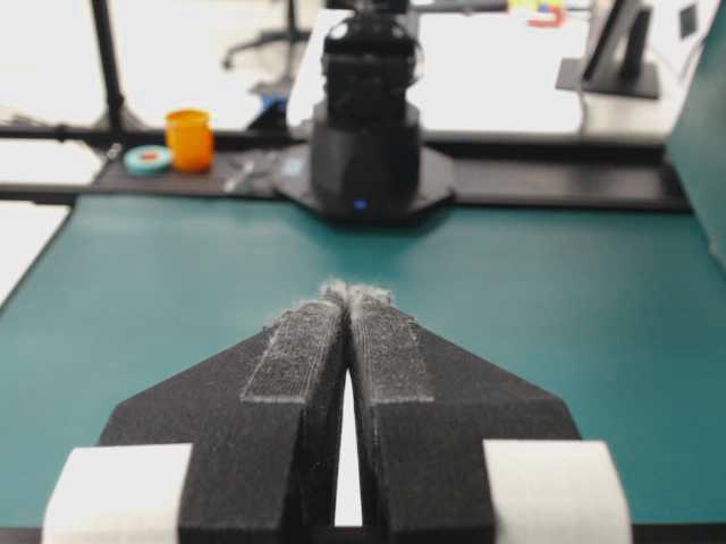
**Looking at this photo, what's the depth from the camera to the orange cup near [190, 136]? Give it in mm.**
It's 790 mm away.

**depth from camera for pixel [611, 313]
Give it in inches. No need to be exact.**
Roughly 25 in.

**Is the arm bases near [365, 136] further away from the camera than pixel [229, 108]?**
No.

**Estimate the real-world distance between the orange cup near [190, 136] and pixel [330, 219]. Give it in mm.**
I'd say 178 mm.

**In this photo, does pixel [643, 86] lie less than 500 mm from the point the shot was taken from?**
No.

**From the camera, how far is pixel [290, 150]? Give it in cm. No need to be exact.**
82 cm, roughly.

